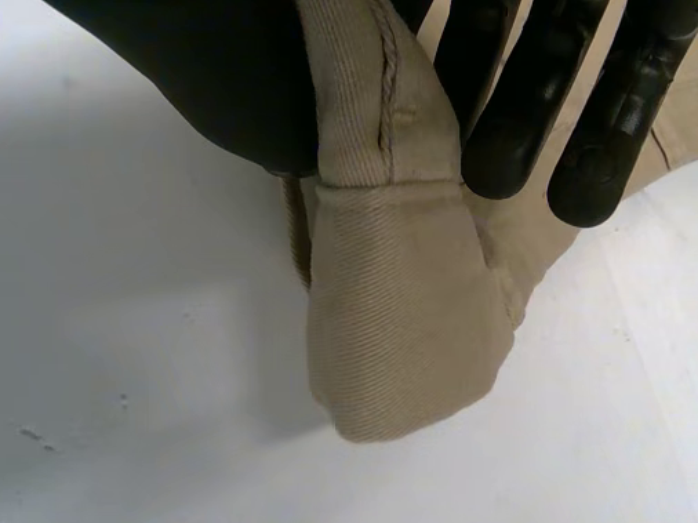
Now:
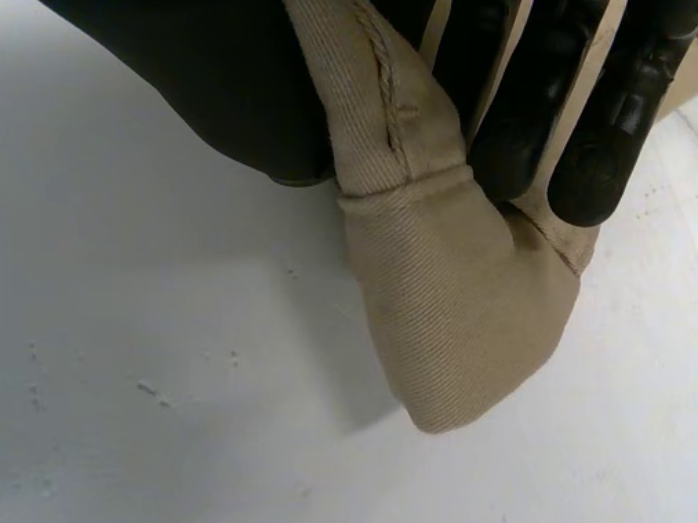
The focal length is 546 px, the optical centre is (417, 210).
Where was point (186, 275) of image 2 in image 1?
[78, 322]
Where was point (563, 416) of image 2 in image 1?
[463, 447]
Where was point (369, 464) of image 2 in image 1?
[257, 499]
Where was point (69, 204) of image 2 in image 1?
out of view
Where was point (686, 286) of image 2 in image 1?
[600, 316]
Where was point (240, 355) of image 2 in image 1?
[130, 397]
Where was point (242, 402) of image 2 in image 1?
[129, 443]
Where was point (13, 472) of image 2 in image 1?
out of view
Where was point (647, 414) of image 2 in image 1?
[552, 443]
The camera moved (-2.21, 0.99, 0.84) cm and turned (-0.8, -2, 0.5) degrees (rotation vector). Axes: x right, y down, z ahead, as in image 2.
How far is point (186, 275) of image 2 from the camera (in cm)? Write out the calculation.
Same point in image 1: (78, 322)
Lens distortion: small
Corrected for the turn = (78, 322) rotated by (0.8, 2, -0.5) degrees = (106, 315)
Disparity in x = 106 − 186 = -80 px
Pixels from centre = 106 − 417 = -311 px
Depth = (focal length × move right − pixels from centre × move ahead) / disparity = (546 × (-2.21) − (-311) × 0.84) / (-80) = (-1206.66 − (-261.24)) / (-80) = -945.42 / (-80) = 11.8 cm
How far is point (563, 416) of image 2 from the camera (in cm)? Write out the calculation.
Same point in image 1: (463, 447)
Lens distortion: small
Corrected for the turn = (463, 447) rotated by (0.8, 2, -0.5) degrees = (484, 438)
Disparity in x = 484 − 563 = -79 px
Pixels from centre = 484 − 417 = 67 px
Depth = (focal length × move right − pixels from centre × move ahead) / disparity = (546 × (-2.21) − 67 × 0.84) / (-79) = (-1206.66 − 56.28) / (-79) = -1262.94 / (-79) = 16.0 cm
